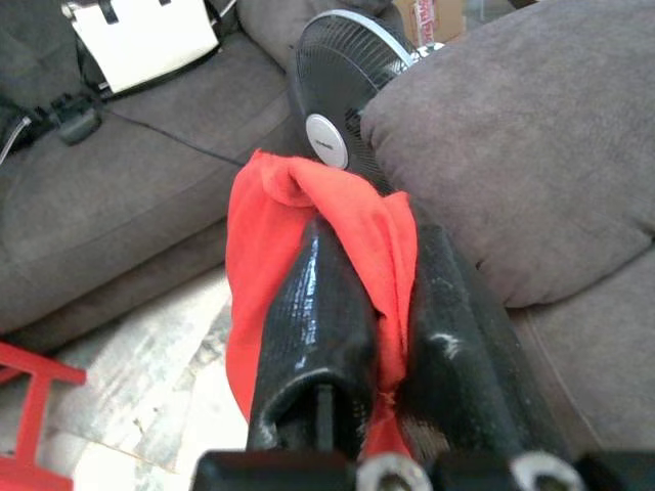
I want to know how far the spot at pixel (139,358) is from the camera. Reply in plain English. The spot at pixel (139,358) lies at roughly 39.4in from the camera.
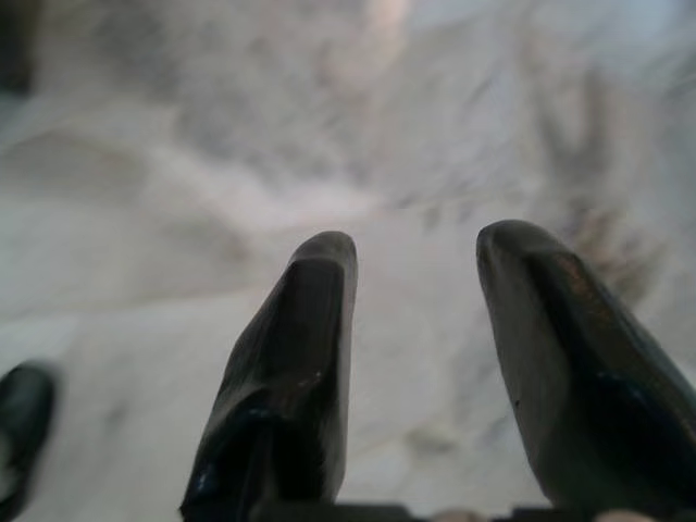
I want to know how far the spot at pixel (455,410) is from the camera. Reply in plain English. The spot at pixel (455,410) lies at roughly 32.6in from the camera.
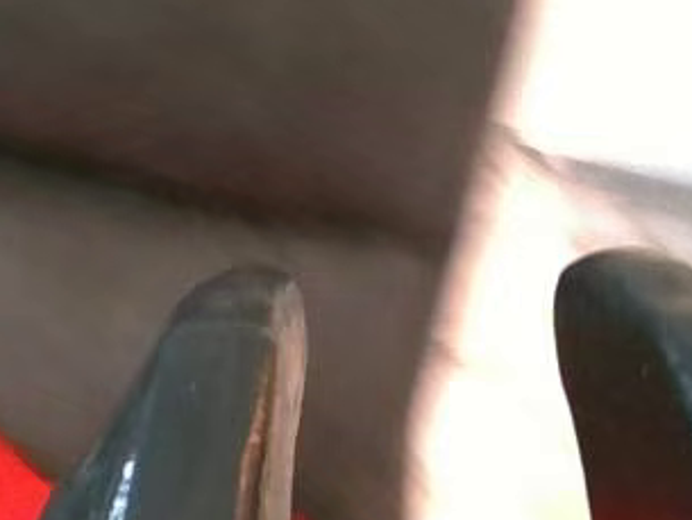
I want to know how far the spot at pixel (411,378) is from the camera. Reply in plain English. The spot at pixel (411,378) lies at roughly 19.7in from the camera.
